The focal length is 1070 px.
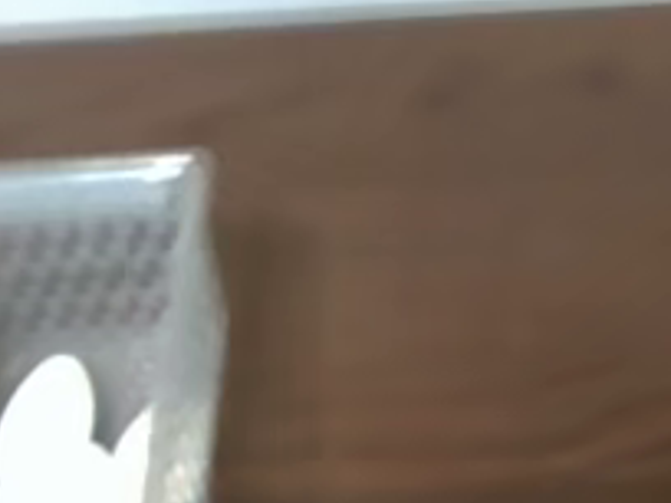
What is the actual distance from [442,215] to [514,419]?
13.1cm

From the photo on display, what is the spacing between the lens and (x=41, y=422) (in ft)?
1.484

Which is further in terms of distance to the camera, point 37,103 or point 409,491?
point 37,103

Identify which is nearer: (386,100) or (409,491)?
(409,491)

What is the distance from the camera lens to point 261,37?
0.663 m

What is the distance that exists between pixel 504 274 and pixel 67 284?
19.1cm

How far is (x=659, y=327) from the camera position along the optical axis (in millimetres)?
460

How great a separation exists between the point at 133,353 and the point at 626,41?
33.8cm

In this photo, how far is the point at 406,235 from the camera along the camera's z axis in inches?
20.64

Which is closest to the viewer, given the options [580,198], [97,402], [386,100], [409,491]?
[409,491]

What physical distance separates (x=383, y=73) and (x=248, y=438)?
257mm

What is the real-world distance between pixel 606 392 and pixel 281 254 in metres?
0.173

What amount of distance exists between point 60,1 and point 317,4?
0.149m

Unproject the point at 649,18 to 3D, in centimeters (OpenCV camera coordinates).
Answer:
(19.1, -14.3, 63.6)

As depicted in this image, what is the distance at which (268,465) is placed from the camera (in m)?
0.438

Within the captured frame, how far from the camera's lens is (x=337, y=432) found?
44.5 centimetres

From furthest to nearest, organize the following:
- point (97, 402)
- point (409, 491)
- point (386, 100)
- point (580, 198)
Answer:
point (386, 100) → point (580, 198) → point (97, 402) → point (409, 491)

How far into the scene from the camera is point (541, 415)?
435 mm

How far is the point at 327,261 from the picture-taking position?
1.699ft

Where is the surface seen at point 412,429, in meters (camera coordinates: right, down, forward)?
(0.033, 0.073, 0.441)

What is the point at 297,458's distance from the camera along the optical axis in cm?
43.9

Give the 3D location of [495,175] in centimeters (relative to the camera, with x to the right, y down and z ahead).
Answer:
(8.3, -3.9, 54.9)

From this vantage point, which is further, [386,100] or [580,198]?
[386,100]
